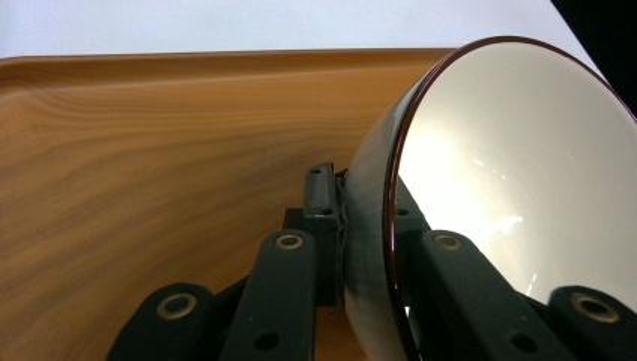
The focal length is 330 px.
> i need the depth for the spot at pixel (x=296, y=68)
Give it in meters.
0.195 meters
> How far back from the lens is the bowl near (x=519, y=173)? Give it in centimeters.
11.8 centimeters
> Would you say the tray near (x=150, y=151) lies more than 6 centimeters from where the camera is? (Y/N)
Y
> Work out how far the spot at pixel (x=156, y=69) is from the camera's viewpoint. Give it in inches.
6.1 inches
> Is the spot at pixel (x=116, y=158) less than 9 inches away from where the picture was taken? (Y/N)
Y
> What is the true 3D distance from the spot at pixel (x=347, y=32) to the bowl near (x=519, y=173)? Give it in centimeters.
16.9 centimeters
